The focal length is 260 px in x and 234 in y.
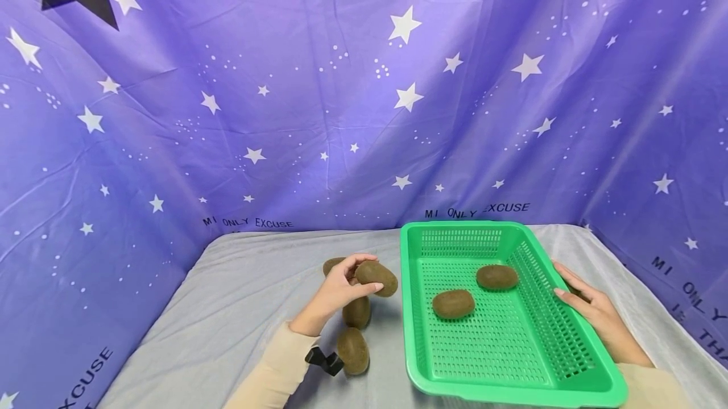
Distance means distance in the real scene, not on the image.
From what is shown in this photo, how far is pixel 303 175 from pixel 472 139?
15.27 inches

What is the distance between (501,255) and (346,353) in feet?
1.317

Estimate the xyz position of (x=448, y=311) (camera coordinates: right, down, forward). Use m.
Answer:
(0.161, 0.217, 0.484)

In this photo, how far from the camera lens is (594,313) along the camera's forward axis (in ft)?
1.256

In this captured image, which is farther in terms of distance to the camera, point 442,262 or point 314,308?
point 442,262

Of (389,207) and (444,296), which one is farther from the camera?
(389,207)

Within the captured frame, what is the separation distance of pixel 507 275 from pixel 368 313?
11.35 inches

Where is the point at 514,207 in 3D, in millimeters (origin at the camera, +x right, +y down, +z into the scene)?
(386, 8, 661)

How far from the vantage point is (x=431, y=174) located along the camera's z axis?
61.8 cm

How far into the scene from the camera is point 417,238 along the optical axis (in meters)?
0.602

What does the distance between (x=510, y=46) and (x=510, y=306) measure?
52.6 cm

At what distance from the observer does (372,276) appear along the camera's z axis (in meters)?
0.431

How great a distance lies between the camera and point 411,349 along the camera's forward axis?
1.252 feet

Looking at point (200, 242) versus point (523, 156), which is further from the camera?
point (200, 242)

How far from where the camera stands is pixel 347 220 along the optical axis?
0.699m

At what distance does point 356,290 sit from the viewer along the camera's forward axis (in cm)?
41.1

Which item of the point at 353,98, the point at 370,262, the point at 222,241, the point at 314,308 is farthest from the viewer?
the point at 222,241

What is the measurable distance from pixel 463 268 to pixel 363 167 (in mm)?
337

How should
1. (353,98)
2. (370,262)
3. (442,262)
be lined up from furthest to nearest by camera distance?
(442,262)
(353,98)
(370,262)

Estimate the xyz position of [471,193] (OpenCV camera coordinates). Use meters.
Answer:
(0.261, -0.031, 0.623)

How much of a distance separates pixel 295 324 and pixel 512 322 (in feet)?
1.292

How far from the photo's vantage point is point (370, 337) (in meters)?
0.498

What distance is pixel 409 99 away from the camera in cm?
45.5
